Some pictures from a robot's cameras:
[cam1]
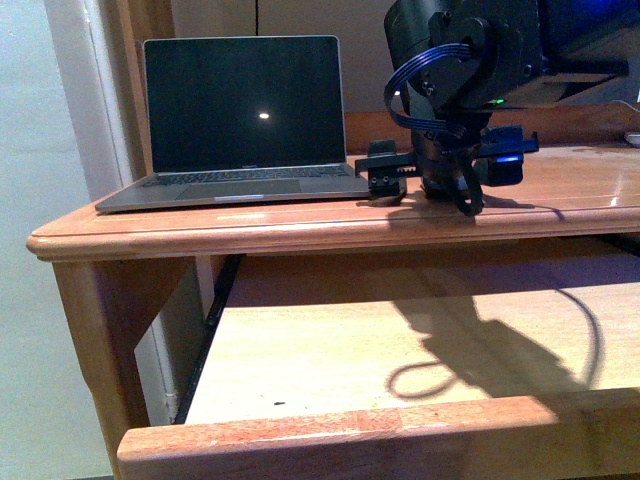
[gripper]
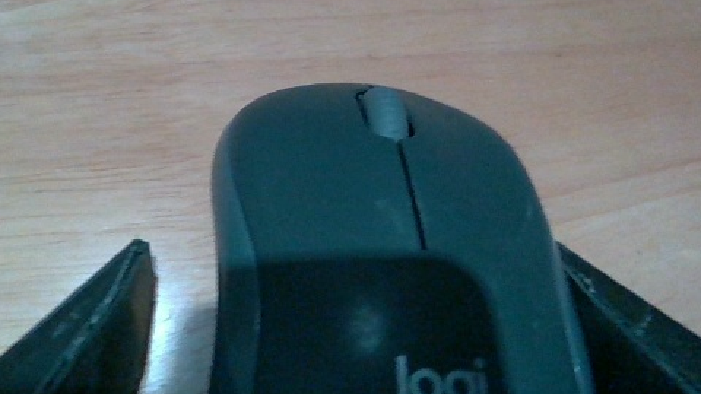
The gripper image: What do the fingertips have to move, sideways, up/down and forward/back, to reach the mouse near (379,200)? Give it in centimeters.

Right: 0.5 cm, then up: 1.8 cm, then back: 0.6 cm.

